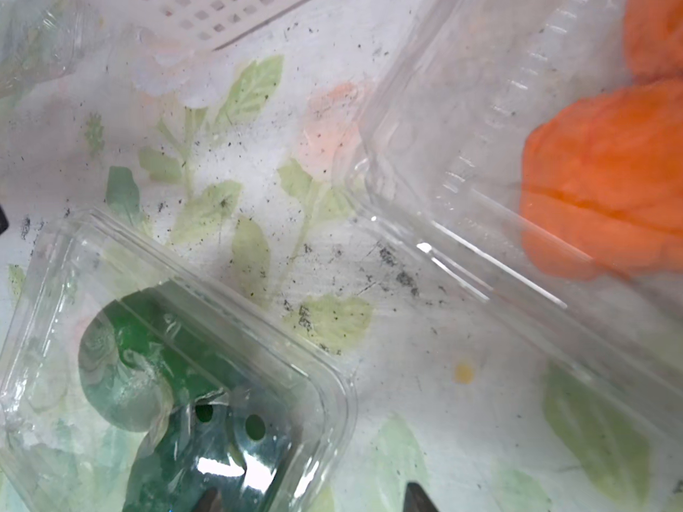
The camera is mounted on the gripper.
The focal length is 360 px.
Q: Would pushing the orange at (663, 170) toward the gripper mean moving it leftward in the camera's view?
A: yes
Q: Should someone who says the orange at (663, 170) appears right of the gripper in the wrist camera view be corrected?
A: no
